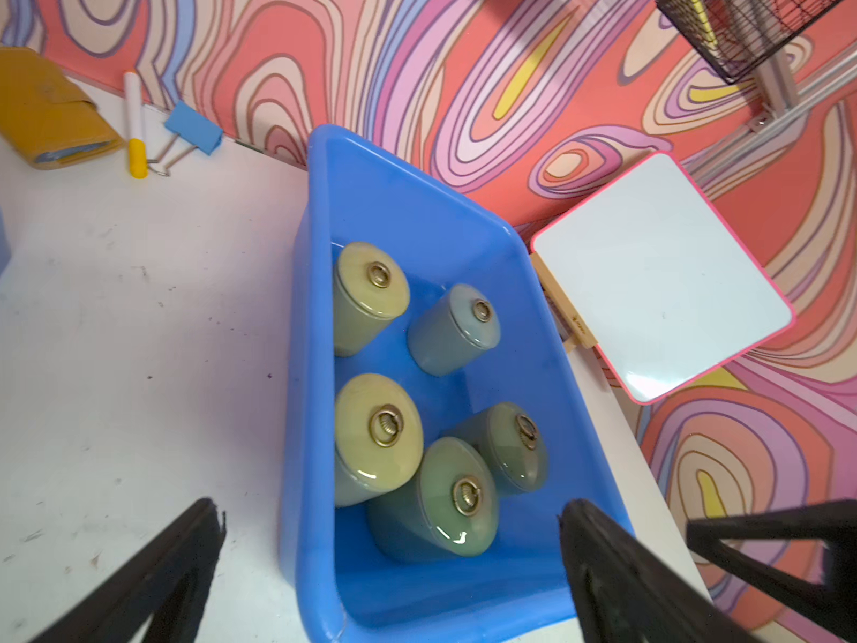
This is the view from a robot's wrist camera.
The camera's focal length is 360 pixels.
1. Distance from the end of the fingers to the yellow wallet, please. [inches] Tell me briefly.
My estimate: 16.6in.
